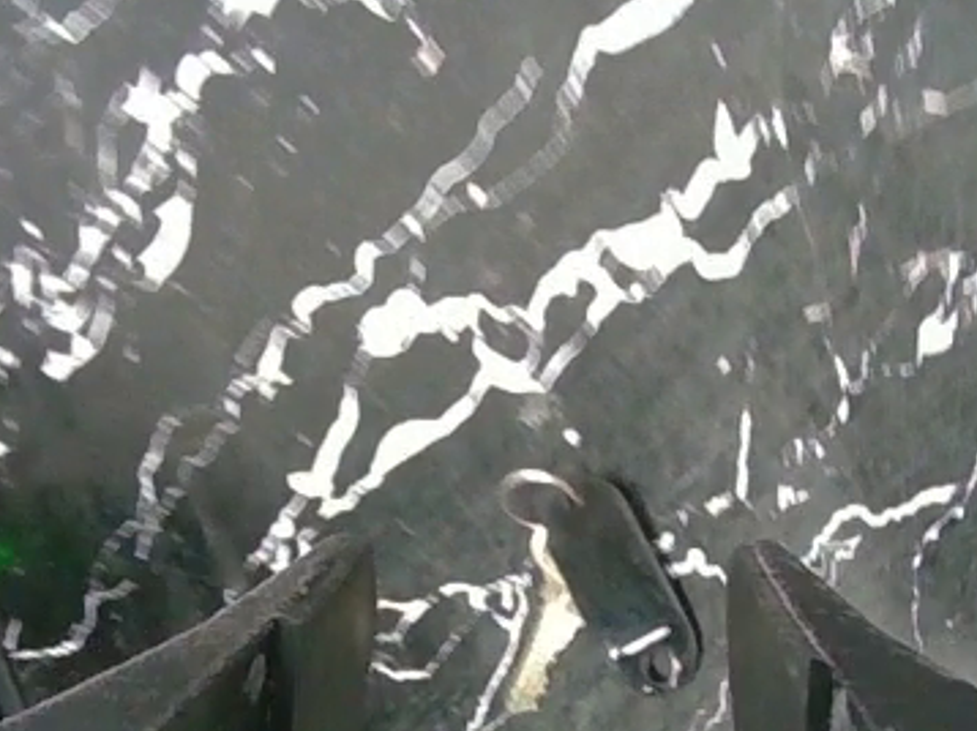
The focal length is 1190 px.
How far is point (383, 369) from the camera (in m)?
0.287
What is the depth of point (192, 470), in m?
0.324
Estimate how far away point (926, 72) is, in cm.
21.8
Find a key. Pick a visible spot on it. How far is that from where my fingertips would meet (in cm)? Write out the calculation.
Where the fingertips would meet: pixel (542, 564), depth ≈ 14.9 cm
Key: pixel (626, 576), depth ≈ 25.0 cm
Forward = object depth - fingertip depth = 25.0 - 14.9 = 10.1 cm
Right of the fingertips ≈ 1.2 cm
Down from the fingertips ≈ 1.5 cm
Straight-line distance = √(forward² + right² + down²) = √(10.1² + 1.2² + 1.5²) = 10.3 cm
